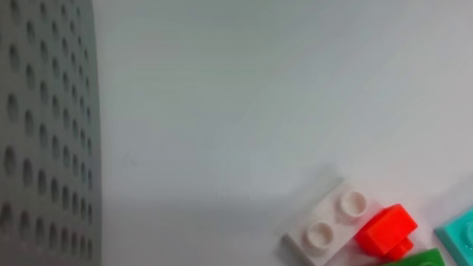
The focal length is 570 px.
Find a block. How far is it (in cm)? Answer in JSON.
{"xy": [323, 230], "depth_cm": 18.9}
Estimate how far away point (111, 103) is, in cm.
21.6
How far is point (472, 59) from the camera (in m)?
0.219
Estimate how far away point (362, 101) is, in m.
0.214
